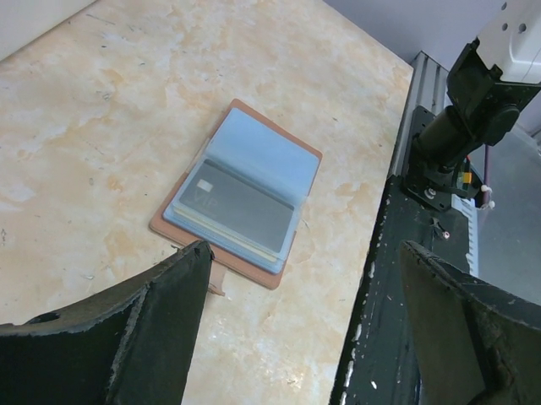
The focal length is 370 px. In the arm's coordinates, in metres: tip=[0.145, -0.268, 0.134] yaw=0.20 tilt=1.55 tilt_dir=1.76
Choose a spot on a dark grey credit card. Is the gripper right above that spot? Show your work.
Dark grey credit card: pixel (224, 197)
Where the gripper would land: (224, 341)
Error right in the image ≈ -0.018 m
Error up in the image ≈ 0.105 m
Image right, in the arm's axes = (cos(yaw), sin(yaw)) = (cos(0.20), sin(0.20)) = (0.980, 0.199)
Image up, in the arm's axes = (-sin(yaw), cos(yaw)) = (-0.199, 0.980)
Move = error right × image right + error up × image up = -0.018 × (0.980, 0.199) + 0.105 × (-0.199, 0.980) = (-0.039, 0.099) m
Goal = tip + move = (0.145, -0.268) + (-0.039, 0.099) = (0.106, -0.169) m
Distance to move = √((-0.039)² + 0.099²) = 0.106 m
Lined up (within 0.02 m)? 0.106 ≥ 0.02, so no
